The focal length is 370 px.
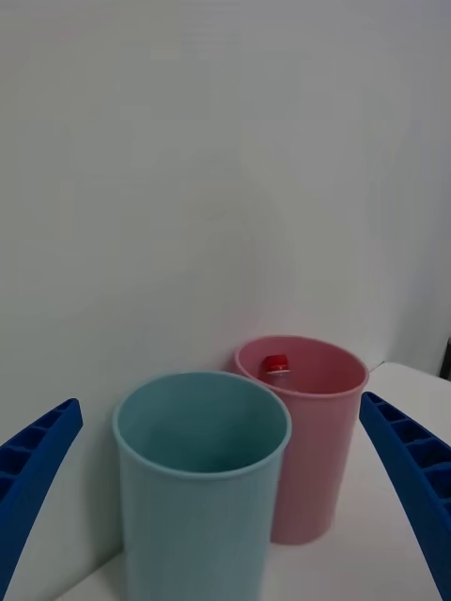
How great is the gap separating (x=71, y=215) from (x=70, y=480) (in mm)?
262

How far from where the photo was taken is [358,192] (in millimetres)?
641

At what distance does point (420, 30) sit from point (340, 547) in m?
0.841

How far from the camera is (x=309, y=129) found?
500 mm

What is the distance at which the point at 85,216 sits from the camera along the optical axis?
1.033 ft

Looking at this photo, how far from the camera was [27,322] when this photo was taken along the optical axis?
30.3 cm

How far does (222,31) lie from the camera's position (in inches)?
14.28

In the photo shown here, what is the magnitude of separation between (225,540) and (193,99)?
40.2cm

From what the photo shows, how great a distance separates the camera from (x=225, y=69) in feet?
1.238

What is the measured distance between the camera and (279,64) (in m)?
0.429

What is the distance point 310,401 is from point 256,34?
0.399m

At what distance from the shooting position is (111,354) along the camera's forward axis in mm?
368

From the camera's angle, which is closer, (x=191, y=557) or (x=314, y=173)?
(x=191, y=557)

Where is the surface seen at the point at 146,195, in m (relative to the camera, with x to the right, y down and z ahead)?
(-0.074, -0.102, 0.351)

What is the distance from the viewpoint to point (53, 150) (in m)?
0.284

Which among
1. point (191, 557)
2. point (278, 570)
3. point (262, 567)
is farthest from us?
point (278, 570)

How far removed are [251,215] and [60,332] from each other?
0.262 meters

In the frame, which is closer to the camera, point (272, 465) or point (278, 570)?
point (272, 465)

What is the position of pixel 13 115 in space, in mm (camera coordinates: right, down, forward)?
(-150, -134, 260)

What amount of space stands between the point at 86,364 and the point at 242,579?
0.246 m

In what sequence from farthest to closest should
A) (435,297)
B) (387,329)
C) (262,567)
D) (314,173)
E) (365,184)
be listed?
1. (435,297)
2. (387,329)
3. (365,184)
4. (314,173)
5. (262,567)

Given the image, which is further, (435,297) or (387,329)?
(435,297)

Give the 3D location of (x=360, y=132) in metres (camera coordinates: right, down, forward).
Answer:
(0.221, -0.275, 0.595)
